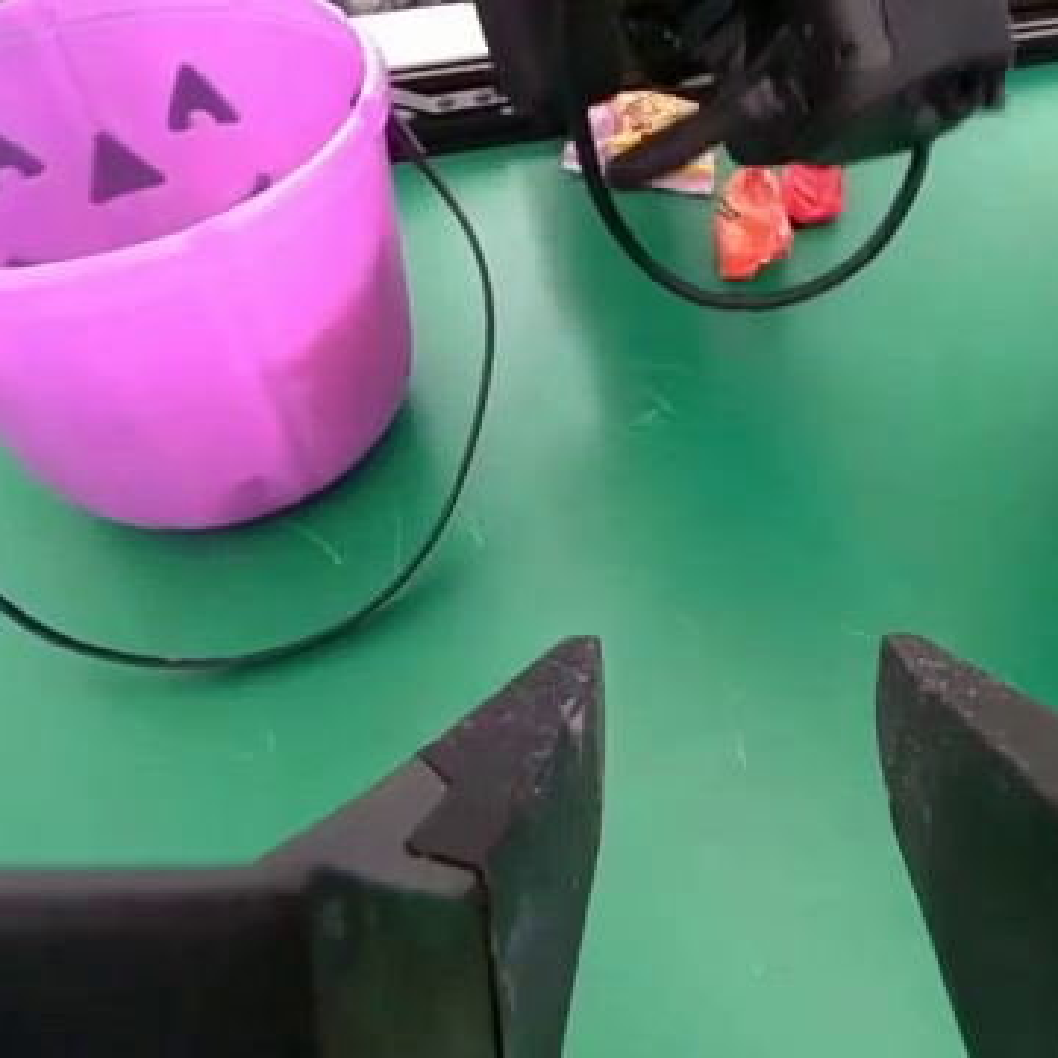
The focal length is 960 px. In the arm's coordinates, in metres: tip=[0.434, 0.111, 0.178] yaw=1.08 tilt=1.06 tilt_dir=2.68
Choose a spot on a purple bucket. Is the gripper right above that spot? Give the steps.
Purple bucket: pixel (80, 177)
Going straight down, the gripper lands at: (727, 1045)
Error right in the image ≈ -0.237 m
Error up in the image ≈ 0.280 m
Image right, in the arm's axes = (cos(yaw), sin(yaw)) = (cos(1.08), sin(1.08)) = (0.471, 0.882)
Image up, in the arm's axes = (-sin(yaw), cos(yaw)) = (-0.882, 0.471)
Move = error right × image right + error up × image up = -0.237 × (0.471, 0.882) + 0.280 × (-0.882, 0.471) = (-0.359, -0.077) m
Goal = tip + move = (0.434, 0.111) + (-0.359, -0.077) = (0.075, 0.034) m
Length of the move = √((-0.359)² + (-0.077)²) = 0.367 m
Lined up (within 0.02 m)? 0.367 ≥ 0.02, so no
